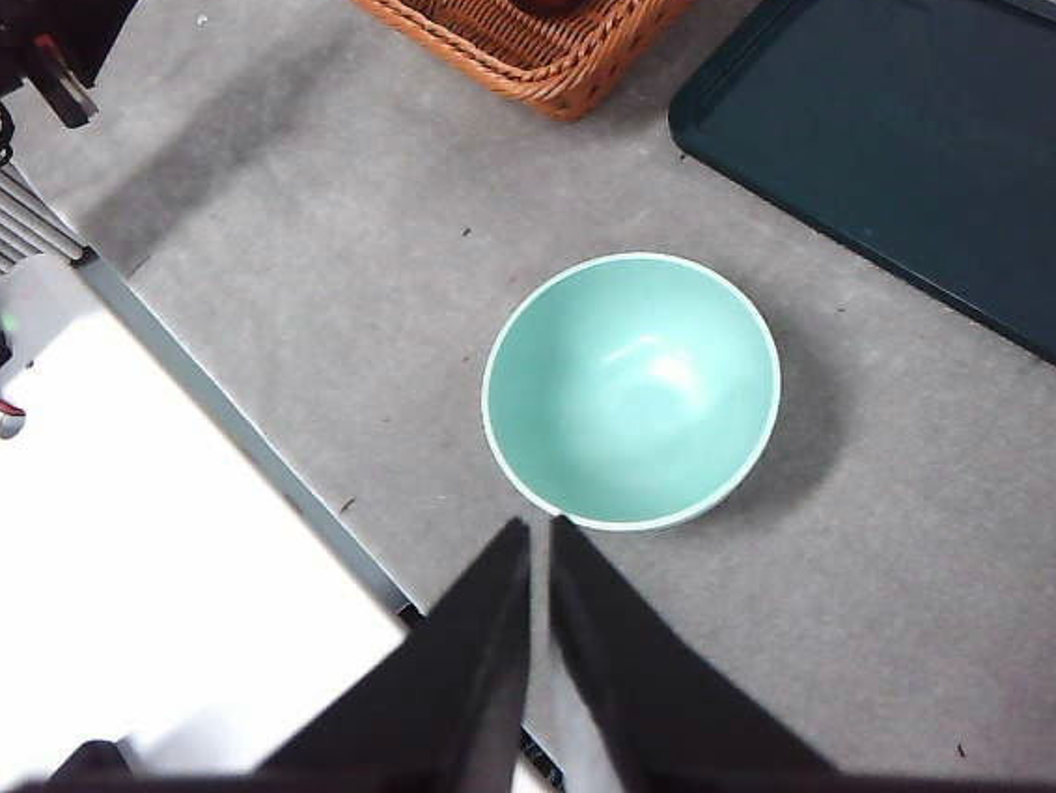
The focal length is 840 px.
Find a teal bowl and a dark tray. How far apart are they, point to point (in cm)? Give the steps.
Teal bowl: at (635, 377), depth ≈ 39.1 cm
Dark tray: at (920, 107), depth ≈ 41.4 cm
Difference in the image plane ≈ 19.4 cm
Depth difference = 41.4 - 39.1 = 2.3 cm
Distance = sqrt(difference in the image plane^2 + depth difference^2) = sqrt(19.4^2 + 2.3^2) = 19.5 cm
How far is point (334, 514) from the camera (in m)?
0.410
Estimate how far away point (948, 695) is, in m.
0.310
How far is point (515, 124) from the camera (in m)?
0.485
